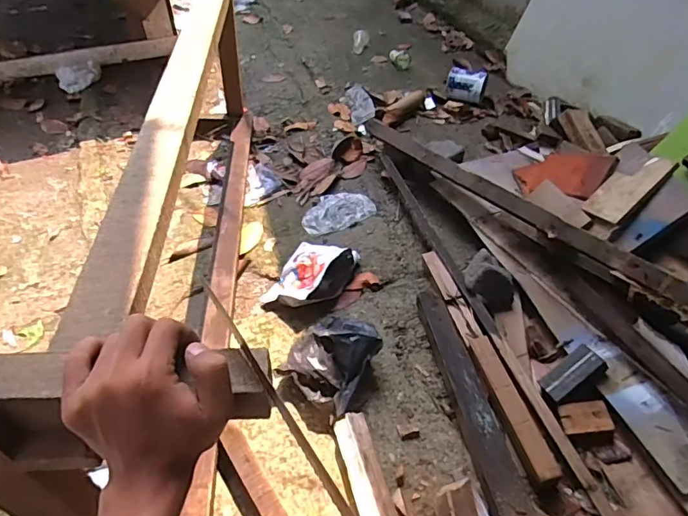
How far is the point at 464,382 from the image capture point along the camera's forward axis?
0.948m

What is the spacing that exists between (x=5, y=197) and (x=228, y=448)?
3.832 feet

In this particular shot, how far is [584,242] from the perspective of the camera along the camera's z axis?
1.007 metres

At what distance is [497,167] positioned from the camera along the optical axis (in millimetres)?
1367

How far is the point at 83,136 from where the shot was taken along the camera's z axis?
1665 millimetres

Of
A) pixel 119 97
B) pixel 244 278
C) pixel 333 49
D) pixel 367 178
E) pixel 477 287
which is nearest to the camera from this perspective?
pixel 477 287

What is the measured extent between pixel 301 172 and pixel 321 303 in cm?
51.2

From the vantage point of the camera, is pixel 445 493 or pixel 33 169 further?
pixel 33 169

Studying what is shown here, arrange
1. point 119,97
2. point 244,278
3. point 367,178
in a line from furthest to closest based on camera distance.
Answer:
point 119,97 > point 367,178 > point 244,278

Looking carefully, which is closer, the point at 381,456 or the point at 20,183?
the point at 381,456

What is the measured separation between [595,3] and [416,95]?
23.43 inches

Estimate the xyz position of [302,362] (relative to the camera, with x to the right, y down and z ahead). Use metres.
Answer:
(-0.081, 0.203, 0.951)

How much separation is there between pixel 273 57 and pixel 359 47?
14.48 inches

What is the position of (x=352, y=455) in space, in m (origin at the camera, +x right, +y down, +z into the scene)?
(0.013, 0.348, 0.861)

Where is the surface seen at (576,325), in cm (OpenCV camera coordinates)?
(47.8, 13.9, 101.8)

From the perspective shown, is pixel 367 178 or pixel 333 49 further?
pixel 333 49

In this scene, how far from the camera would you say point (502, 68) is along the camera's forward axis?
187.1 centimetres

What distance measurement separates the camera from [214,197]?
144.8 centimetres

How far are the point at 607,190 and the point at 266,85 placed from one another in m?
1.355

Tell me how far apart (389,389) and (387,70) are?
1.390m

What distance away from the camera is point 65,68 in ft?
6.282

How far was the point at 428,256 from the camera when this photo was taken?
1.199 m

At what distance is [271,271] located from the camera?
124.3 centimetres
